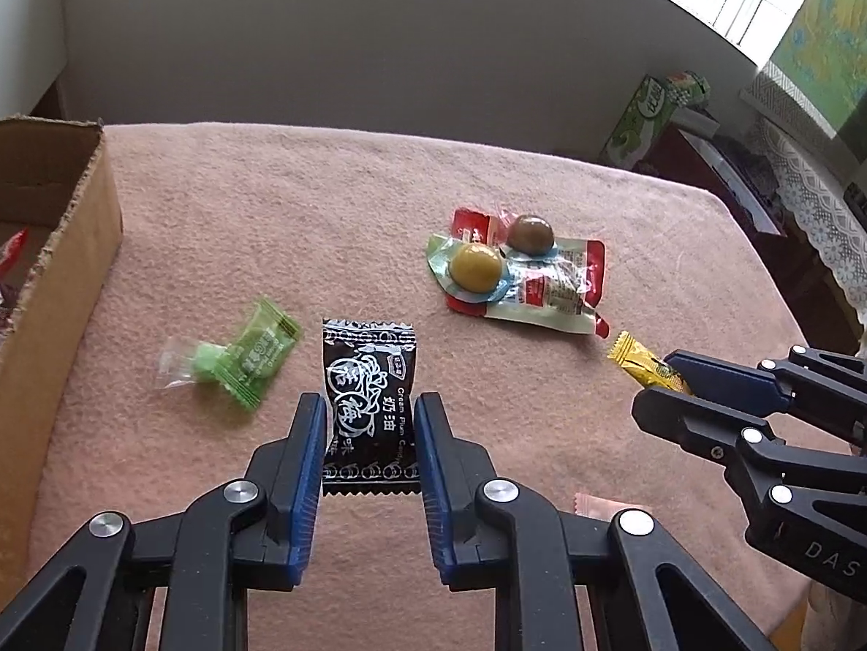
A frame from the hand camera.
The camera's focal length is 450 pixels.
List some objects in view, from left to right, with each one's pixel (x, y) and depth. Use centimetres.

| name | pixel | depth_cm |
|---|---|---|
| green wrapped candy | [206, 355] | 17.2 |
| yellow round candy | [476, 268] | 23.0 |
| brown round candy | [529, 235] | 25.1 |
| red clear snack packet | [561, 290] | 23.6 |
| cardboard box | [653, 104] | 76.3 |

